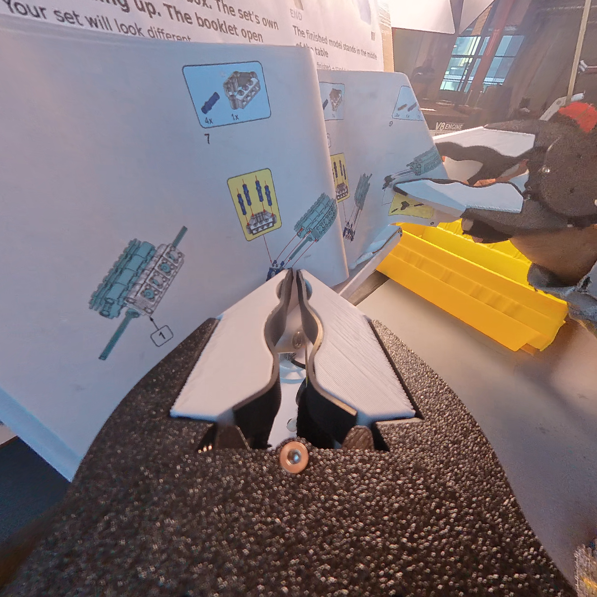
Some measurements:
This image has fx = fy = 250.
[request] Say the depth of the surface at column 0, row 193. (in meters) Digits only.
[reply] 0.068
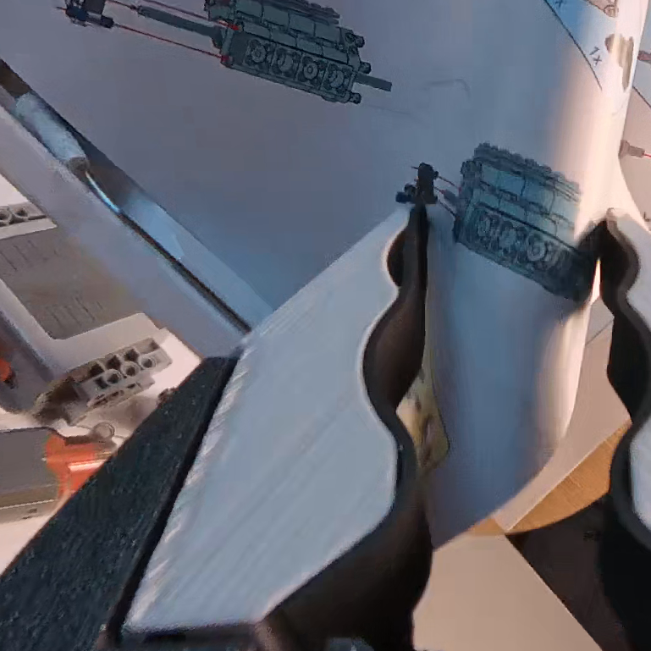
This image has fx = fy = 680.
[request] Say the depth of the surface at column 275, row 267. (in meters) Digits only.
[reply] 0.161
